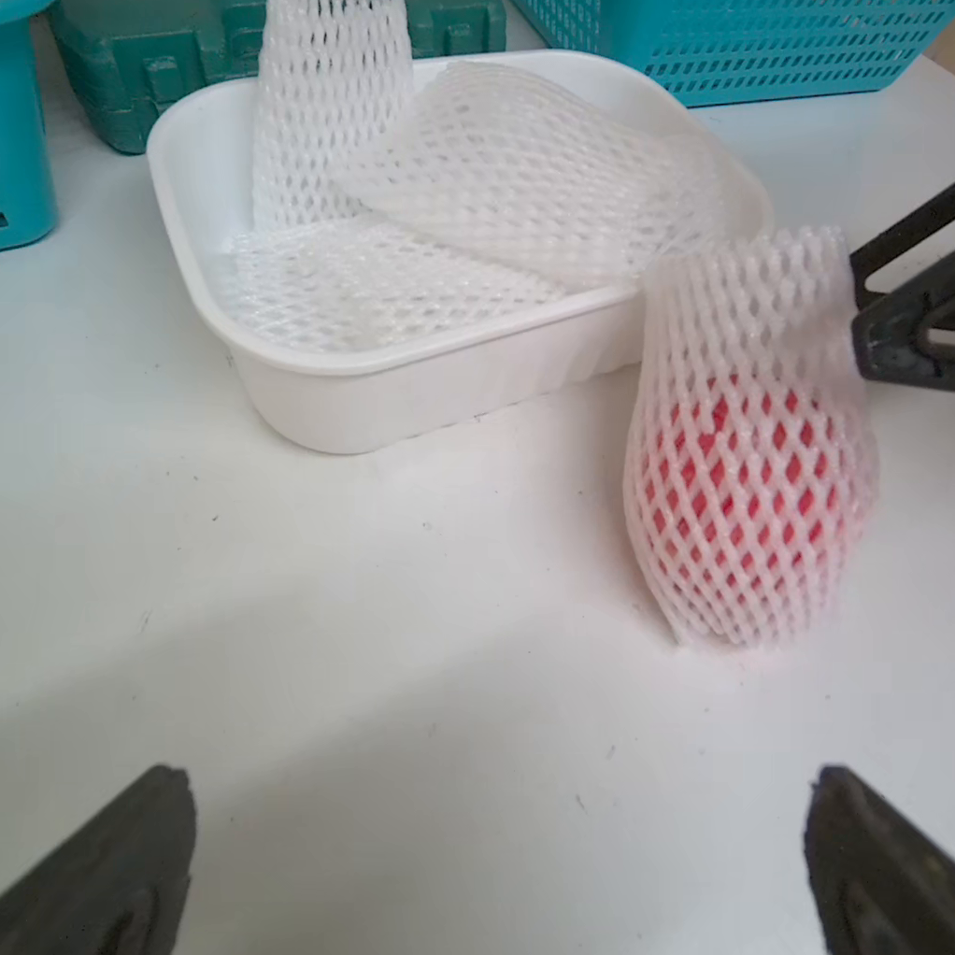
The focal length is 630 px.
In order to align with the white rectangular plastic tub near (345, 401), should the arm translate left or right? Tell me briefly. It's left for the white rectangular plastic tub.
Robot, how far forward along the approach axis is the white rectangular plastic tub from your fingertips? A rough figure will do. Tell me briefly. 6in in the pointing direction.
